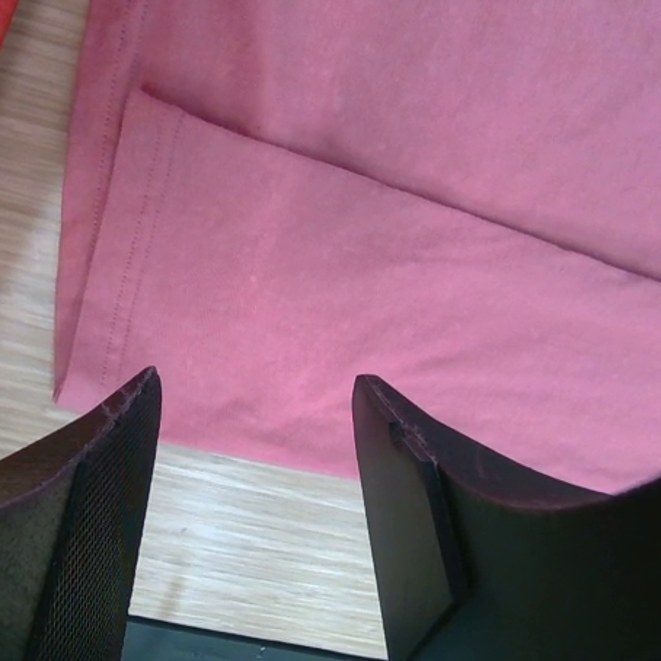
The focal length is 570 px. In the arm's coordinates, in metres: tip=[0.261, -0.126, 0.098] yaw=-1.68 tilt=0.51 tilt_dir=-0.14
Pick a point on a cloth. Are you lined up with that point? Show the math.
Cloth: pixel (520, 123)
Where the gripper would land: (258, 282)
Gap right in the image ≈ 0.097 m
Gap up in the image ≈ 0.062 m
Image right, in the arm's axes = (cos(yaw), sin(yaw)) = (cos(-1.68), sin(-1.68)) = (-0.109, -0.994)
Image up, in the arm's axes = (-sin(yaw), cos(yaw)) = (0.994, -0.109)
Move = gap right × image right + gap up × image up = 0.097 × (-0.109, -0.994) + 0.062 × (0.994, -0.109) = (0.051, -0.103) m
New position = tip + move = (0.261, -0.126) + (0.051, -0.103) = (0.312, -0.229) m
Length of the move = √(0.051² + (-0.103)²) = 0.115 m
Lined up (within 0.02 m)? 0.115 ≥ 0.02, so no
